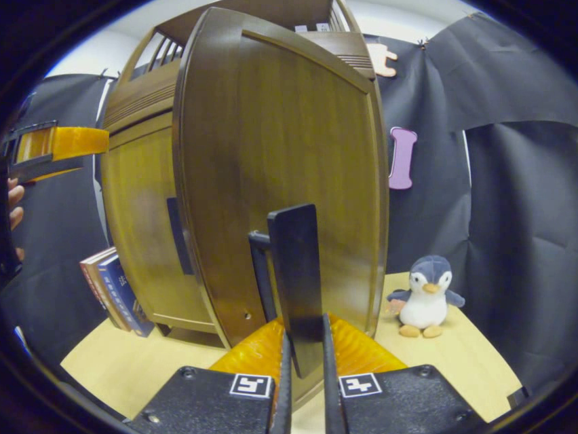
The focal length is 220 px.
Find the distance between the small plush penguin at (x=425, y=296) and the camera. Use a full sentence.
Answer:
Looking through the camera, the small plush penguin at (x=425, y=296) is about 40.3 centimetres away.
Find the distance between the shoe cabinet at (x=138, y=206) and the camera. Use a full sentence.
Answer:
Looking through the camera, the shoe cabinet at (x=138, y=206) is about 35.9 centimetres away.
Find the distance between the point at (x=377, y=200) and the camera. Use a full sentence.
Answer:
Looking through the camera, the point at (x=377, y=200) is about 30.6 centimetres away.
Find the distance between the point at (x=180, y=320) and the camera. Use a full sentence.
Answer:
Looking through the camera, the point at (x=180, y=320) is about 42.5 centimetres away.
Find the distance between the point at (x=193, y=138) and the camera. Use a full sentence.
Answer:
Looking through the camera, the point at (x=193, y=138) is about 11.2 centimetres away.
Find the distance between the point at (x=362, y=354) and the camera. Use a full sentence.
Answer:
Looking through the camera, the point at (x=362, y=354) is about 7.9 centimetres away.
